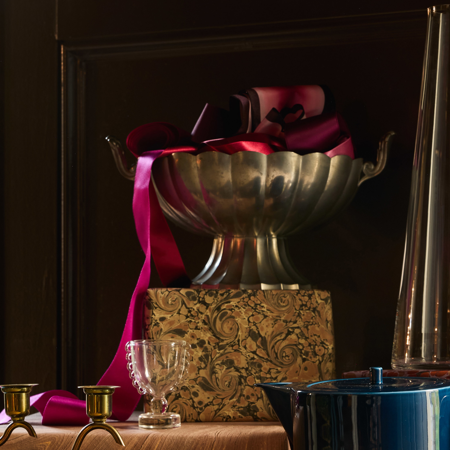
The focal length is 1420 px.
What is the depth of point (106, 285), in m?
1.74
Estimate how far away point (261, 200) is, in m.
1.49
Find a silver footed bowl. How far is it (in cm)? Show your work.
Pixel: (254, 206)
Edge pixels: (125, 176), (380, 171)
Size in pixels = sqrt((380 - 125)**2 + (176 - 171)**2) = 255 px
Actual size ~ 27.1 cm
Distance from the camera = focal length * actual size / size in pixels = 1420 * 27.1 / 255 = 150.9 cm
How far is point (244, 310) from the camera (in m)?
1.45
